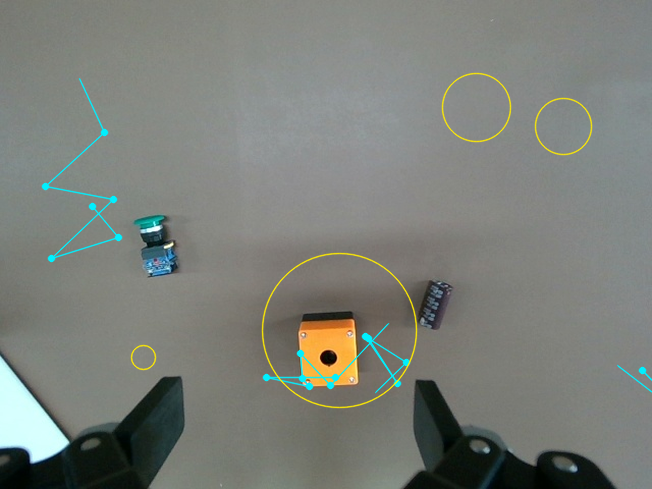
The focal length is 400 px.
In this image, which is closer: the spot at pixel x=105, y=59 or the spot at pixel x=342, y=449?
spot at pixel x=105, y=59
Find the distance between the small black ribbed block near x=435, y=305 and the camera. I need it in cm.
52
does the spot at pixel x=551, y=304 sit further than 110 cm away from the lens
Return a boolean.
false
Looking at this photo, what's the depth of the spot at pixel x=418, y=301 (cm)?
55
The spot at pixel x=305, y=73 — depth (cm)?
50
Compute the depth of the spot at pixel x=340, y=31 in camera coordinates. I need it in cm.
49
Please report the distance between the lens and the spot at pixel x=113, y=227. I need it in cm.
54
